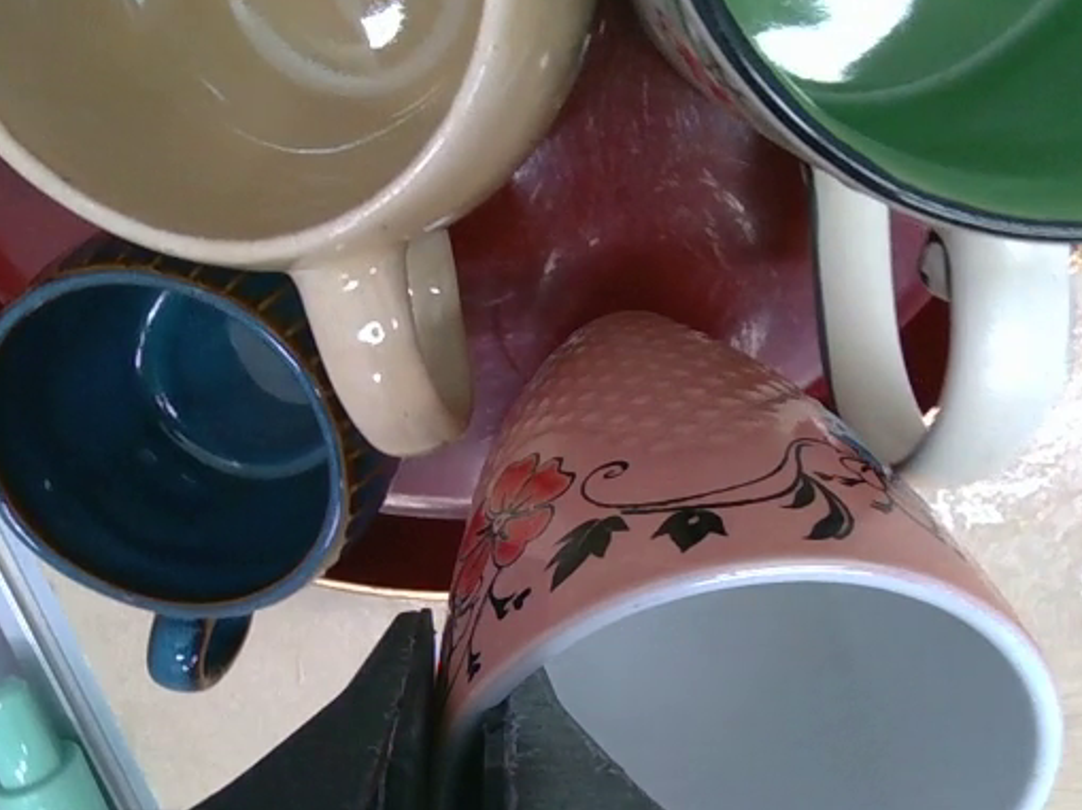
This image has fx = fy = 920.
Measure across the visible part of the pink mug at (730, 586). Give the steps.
Real size ~ 6.8 cm
Edges: (452, 610), (977, 566)
Size in the image = sqrt((977 - 452)**2 + (610 - 566)**2) = 527 px
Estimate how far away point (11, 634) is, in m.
0.31
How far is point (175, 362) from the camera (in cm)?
22.2
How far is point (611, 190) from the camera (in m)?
0.21
